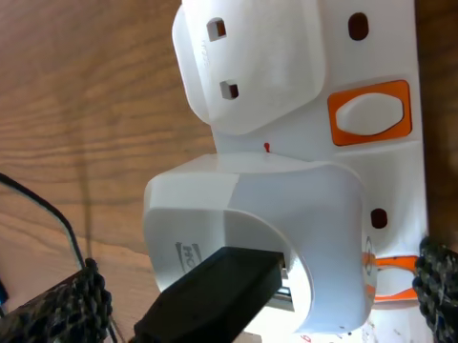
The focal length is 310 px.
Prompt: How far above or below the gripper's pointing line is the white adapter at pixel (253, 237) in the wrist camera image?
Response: 2.7 centimetres up.

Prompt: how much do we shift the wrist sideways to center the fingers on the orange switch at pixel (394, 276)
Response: Close to 4.7 centimetres right.

